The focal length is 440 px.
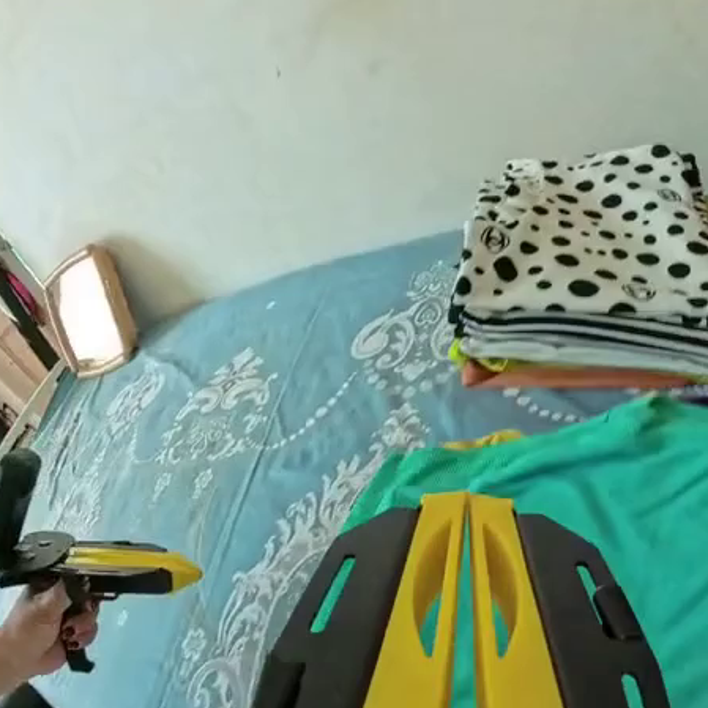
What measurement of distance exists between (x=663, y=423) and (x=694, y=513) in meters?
0.100

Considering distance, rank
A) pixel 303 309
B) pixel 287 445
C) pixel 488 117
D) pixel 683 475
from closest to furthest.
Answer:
pixel 683 475 < pixel 287 445 < pixel 488 117 < pixel 303 309

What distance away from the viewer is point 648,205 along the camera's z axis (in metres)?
0.714

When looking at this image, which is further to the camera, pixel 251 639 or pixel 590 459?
pixel 251 639

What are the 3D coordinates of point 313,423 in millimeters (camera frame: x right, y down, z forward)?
(-88, 143, 950)

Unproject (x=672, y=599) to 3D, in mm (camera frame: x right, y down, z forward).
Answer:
(259, 187, 256)

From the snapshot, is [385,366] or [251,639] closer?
[251,639]

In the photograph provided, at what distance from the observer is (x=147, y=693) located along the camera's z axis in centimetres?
61.5

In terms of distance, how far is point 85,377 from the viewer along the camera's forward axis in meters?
2.159

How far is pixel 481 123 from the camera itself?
1177 millimetres

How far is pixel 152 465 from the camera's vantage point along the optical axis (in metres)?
1.170

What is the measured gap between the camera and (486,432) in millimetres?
708

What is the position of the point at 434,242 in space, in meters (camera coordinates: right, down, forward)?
(0.233, -0.353, 1.393)

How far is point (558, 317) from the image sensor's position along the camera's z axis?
2.019 ft

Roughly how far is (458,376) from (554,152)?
76.5 cm

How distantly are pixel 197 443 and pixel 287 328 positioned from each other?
1.390 ft

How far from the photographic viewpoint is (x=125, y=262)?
6.335ft

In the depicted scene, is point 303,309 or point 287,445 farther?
point 303,309

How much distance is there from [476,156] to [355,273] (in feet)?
1.635

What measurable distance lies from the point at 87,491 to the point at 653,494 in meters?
1.537

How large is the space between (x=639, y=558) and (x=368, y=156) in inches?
52.19

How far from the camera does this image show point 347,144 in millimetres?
1348

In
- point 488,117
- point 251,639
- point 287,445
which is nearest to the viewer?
point 251,639
